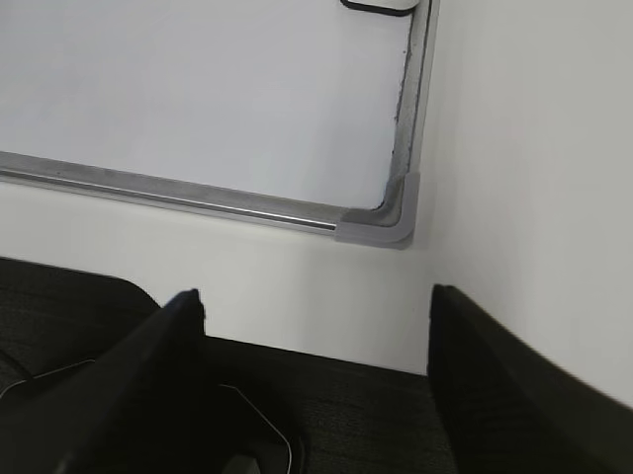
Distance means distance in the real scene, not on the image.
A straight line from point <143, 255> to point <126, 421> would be 25 centimetres long.
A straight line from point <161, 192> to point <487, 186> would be 21 centimetres long.
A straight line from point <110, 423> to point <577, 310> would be 29 centimetres long.
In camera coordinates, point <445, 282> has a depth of 30 centimetres.
